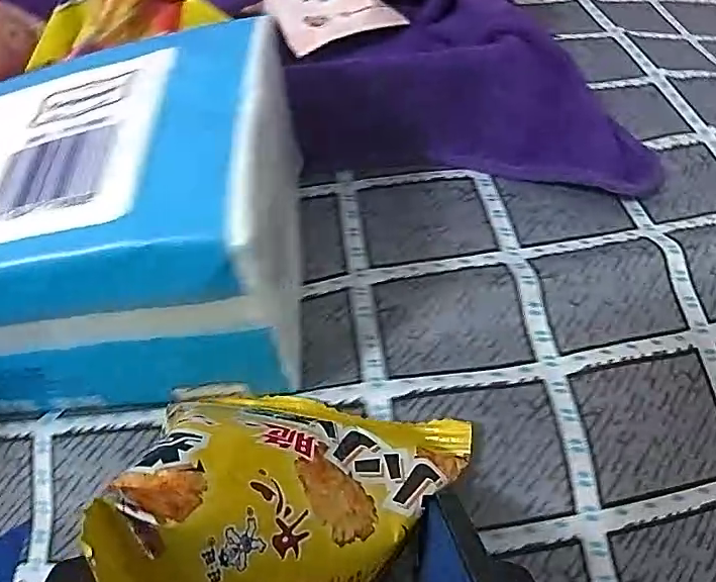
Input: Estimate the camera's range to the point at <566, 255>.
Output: 0.165 metres
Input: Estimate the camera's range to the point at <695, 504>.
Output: 0.116 metres
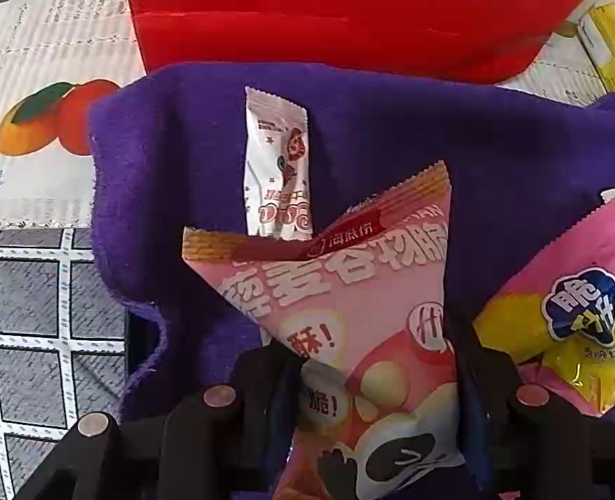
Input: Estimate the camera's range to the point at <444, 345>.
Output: 0.094 metres
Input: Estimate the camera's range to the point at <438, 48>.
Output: 0.196 metres
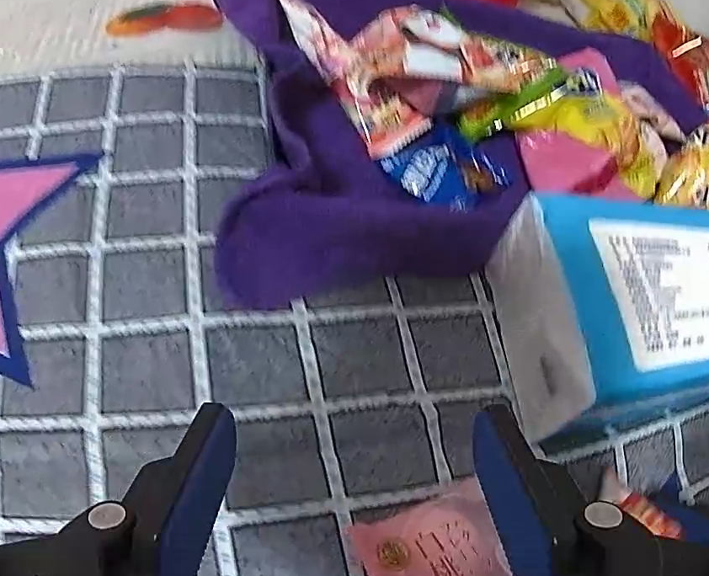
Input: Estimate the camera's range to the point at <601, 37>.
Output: 0.362 metres
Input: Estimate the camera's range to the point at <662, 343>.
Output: 0.172 metres
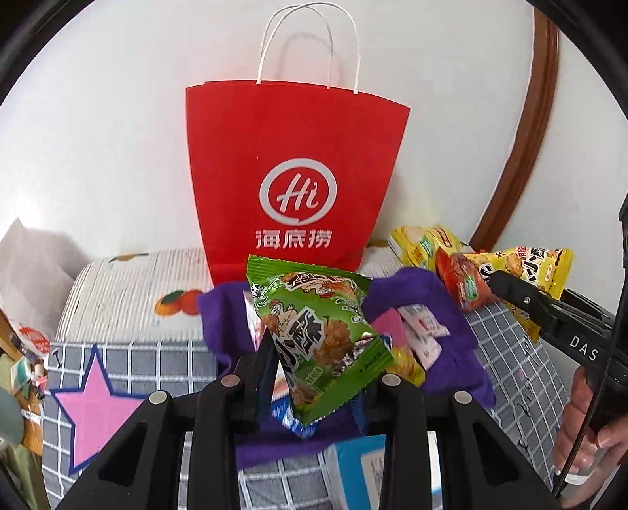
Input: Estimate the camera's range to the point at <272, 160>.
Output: 0.226 metres
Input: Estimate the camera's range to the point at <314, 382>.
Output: 0.080 metres
